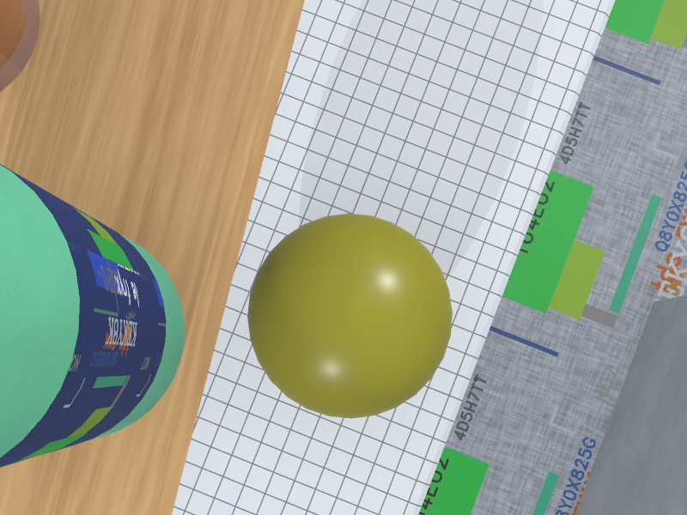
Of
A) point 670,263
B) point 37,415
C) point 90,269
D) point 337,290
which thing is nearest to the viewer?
point 37,415

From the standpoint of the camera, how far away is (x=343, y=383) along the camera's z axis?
0.317m

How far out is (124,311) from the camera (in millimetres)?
273

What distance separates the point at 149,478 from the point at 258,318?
8.5 centimetres

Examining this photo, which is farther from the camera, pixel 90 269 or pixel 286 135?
pixel 286 135

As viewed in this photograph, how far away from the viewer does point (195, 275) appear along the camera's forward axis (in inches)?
14.91

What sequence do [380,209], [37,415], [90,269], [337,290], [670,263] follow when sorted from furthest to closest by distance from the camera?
1. [670,263]
2. [380,209]
3. [337,290]
4. [90,269]
5. [37,415]

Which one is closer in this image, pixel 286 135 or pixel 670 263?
pixel 286 135

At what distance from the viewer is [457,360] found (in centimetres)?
37.6

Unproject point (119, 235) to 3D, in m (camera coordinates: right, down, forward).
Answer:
(-0.071, -0.007, 0.332)

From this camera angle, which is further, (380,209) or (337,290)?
(380,209)

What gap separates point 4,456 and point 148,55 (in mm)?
199

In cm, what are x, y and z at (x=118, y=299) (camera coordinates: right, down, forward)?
(-5.7, 1.1, 26.8)

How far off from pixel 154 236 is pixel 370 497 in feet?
0.399

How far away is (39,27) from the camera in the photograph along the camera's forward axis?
0.388 m

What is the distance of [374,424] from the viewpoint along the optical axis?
37.4 centimetres

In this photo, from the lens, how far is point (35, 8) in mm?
383

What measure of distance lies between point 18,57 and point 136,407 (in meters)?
0.136

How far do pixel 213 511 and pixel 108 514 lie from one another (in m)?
0.037

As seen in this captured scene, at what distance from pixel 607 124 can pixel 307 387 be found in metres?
1.049

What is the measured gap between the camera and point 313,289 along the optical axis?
1.031 ft

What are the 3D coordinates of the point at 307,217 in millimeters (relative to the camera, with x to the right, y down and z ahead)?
(-13, -15, 381)

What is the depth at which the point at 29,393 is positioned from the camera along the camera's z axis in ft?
0.671
